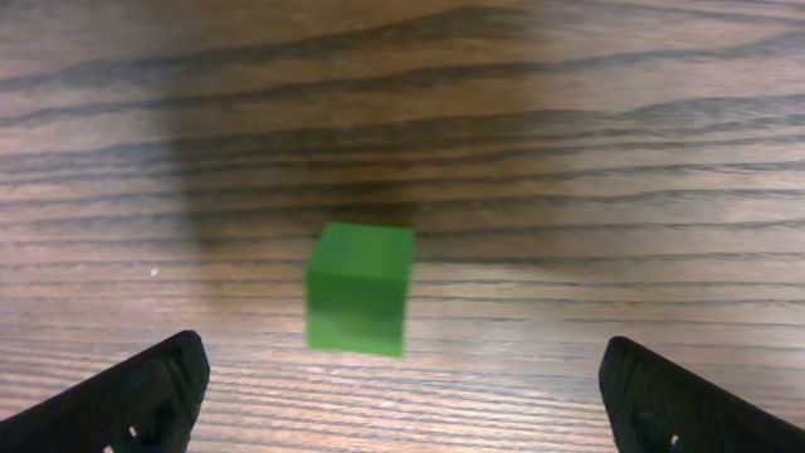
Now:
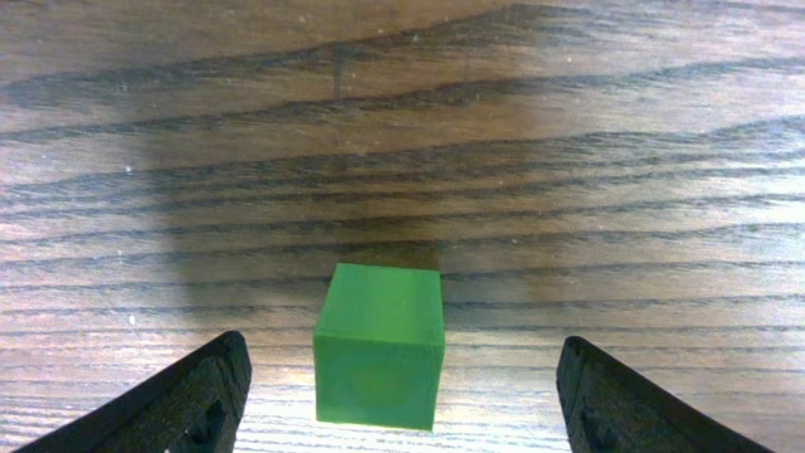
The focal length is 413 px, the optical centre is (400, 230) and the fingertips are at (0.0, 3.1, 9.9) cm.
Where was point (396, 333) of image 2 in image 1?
[371, 272]
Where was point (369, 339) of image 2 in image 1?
[348, 275]
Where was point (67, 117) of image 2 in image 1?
[108, 96]
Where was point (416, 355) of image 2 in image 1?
[386, 287]
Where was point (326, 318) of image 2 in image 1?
[315, 260]
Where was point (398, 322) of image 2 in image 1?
[373, 264]
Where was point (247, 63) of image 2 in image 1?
[253, 52]
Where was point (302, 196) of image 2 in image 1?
[298, 164]
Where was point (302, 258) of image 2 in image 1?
[298, 217]
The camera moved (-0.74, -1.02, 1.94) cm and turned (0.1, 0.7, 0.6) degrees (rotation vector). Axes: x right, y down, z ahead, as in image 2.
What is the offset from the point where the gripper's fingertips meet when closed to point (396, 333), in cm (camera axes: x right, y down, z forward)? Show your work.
Same point in image 1: (371, 272)
Lens distortion: small
Without the rotation = (371, 272) rotated by (-0.1, -0.7, -0.6) degrees = (366, 273)
Parallax in y = 273 - 333 = -60 px
Pixels from centre = 273 - 230 = 43 px
Depth = (focal length · move down - pixels from centre · move ahead) / parallax = (413 · (-1.02) - 43 · 1.94) / (-60) = (-421.26 - 83.42) / (-60) = -504.68 / (-60) = 8.4 cm
Right of the camera = (x - centre x) · depth / focal length = (396 - 400) · 8.4 / 413 = -0.1 cm
Down from the camera = (y - centre y) · depth / focal length = (333 - 230) · 8.4 / 413 = 2.1 cm
From the fingertips = (right, down, depth) - fingertips = (-0.1, 2.1, 8.4) - (0.0, 3.1, 9.9) = (-0.1, -1.0, -1.5) cm
Would the fingertips close on that exact spot? maybe
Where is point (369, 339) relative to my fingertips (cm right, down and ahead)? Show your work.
Same point in image 1: (348, 275)
Lens distortion: small
Without the rotation = (348, 275) rotated by (-0.1, -0.7, -0.6) degrees = (343, 276)
Parallax in y = 276 - 339 = -63 px
Pixels from centre = 276 - 230 = 46 px
Depth = (focal length · move down - pixels from centre · move ahead) / parallax = (413 · (-1.02) - 46 · 1.94) / (-63) = (-421.26 - 89.24) / (-63) = -510.5 / (-63) = 8.1 cm
Right of the camera = (x - centre x) · depth / focal length = (369 - 400) · 8.1 / 413 = -0.6 cm
Down from the camera = (y - centre y) · depth / focal length = (339 - 230) · 8.1 / 413 = 2.1 cm
From the fingertips = (right, down, depth) - fingertips = (-0.6, 2.1, 8.1) - (0.0, 3.1, 9.9) = (-0.6, -1.0, -1.8) cm
Would the fingertips close on that exact spot? maybe
